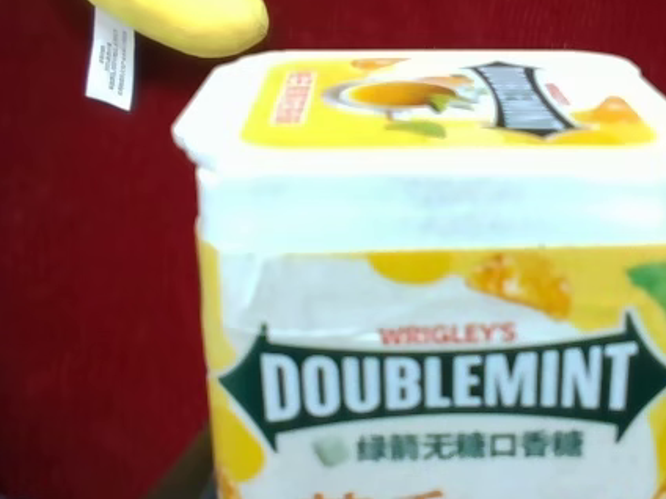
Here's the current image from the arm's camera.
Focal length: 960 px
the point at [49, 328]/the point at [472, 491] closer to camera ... the point at [472, 491]
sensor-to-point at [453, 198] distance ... 0.070 m
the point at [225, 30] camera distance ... 0.385 m
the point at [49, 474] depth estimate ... 0.416 m
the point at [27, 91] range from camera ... 0.442 m
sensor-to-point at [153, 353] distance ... 0.405 m
